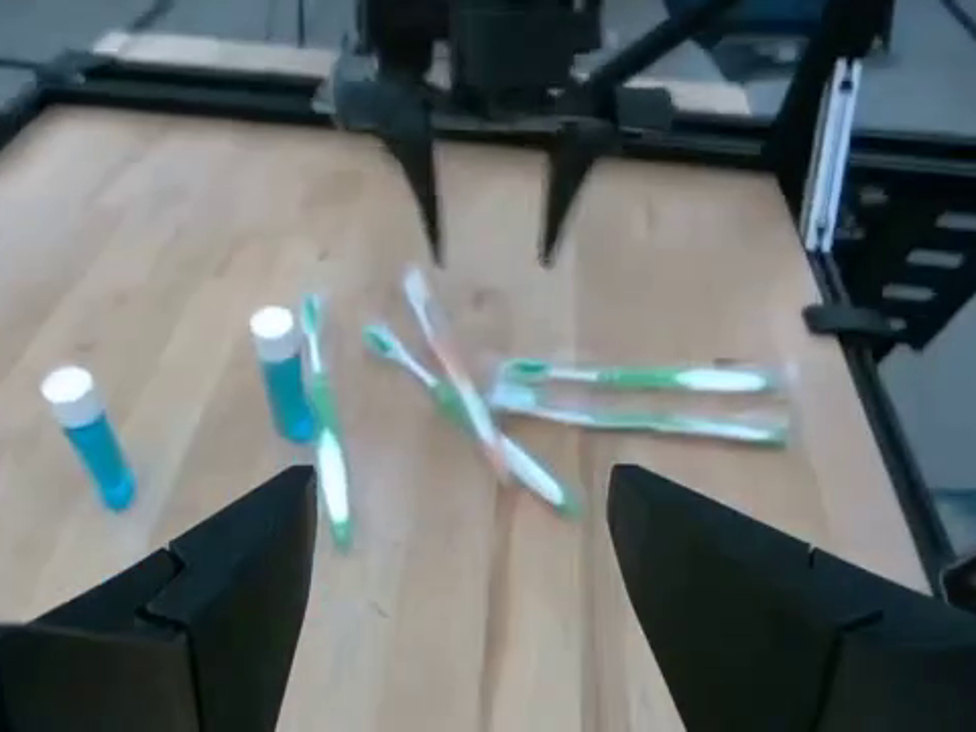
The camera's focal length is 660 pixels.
To be in line with the toothbrush at x=334, y=476, the fingertips should slide 49 mm to the left.
